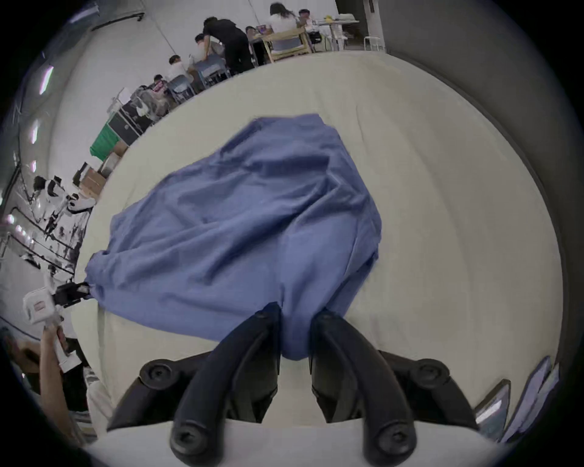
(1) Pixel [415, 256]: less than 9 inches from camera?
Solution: Yes.
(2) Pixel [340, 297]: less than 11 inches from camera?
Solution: Yes.
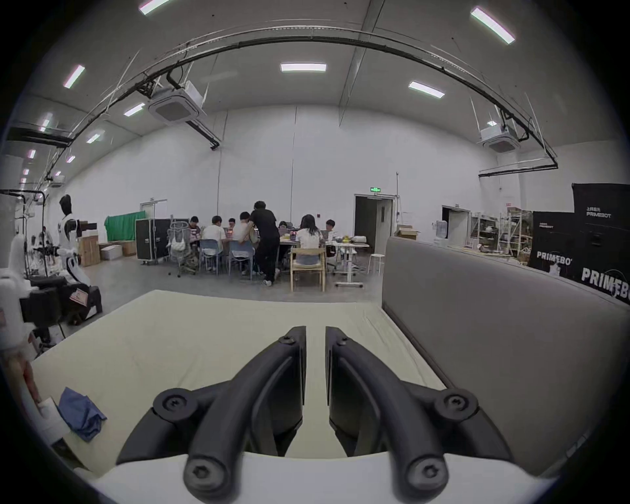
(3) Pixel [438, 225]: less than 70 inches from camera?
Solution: No.
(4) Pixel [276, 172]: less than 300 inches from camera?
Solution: Yes.
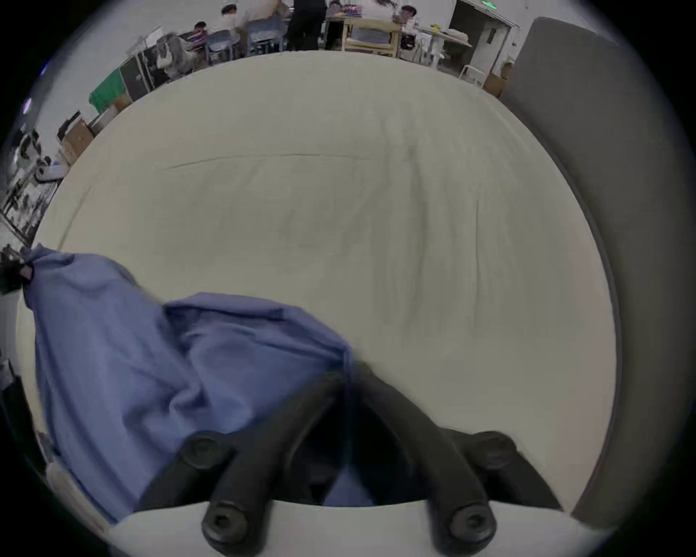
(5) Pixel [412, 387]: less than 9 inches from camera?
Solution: Yes.
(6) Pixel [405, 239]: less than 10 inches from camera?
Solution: Yes.
